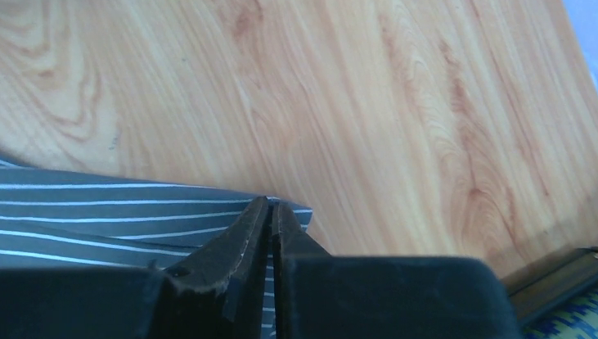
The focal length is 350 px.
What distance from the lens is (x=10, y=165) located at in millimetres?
115

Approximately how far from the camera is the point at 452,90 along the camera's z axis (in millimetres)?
208

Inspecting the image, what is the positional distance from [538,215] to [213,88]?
216 millimetres

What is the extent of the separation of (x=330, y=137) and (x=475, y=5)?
0.459ft

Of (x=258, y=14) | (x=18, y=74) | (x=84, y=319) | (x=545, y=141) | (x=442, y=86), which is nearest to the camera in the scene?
(x=84, y=319)

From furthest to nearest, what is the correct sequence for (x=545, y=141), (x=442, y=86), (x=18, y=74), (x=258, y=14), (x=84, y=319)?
1. (x=545, y=141)
2. (x=442, y=86)
3. (x=258, y=14)
4. (x=18, y=74)
5. (x=84, y=319)

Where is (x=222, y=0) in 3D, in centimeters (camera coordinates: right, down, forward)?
(-3.5, -7.6, 15.4)

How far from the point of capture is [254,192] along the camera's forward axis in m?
0.153

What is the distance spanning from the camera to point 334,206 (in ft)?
0.554

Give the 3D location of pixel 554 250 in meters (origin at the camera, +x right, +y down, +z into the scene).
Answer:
(0.164, 0.052, 0.232)

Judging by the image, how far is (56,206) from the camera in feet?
0.397

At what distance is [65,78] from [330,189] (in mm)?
119

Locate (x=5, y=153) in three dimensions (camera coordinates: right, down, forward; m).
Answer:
(-0.102, -0.006, 0.117)

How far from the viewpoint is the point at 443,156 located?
0.200 m

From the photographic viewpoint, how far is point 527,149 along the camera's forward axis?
0.230m

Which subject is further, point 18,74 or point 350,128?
point 350,128

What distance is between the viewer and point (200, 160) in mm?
144

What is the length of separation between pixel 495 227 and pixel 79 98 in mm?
225

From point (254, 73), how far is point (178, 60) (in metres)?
0.033

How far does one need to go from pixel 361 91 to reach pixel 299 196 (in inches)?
2.55

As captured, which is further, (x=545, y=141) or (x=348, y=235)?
(x=545, y=141)

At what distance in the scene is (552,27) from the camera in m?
0.253

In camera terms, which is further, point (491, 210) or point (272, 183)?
point (491, 210)
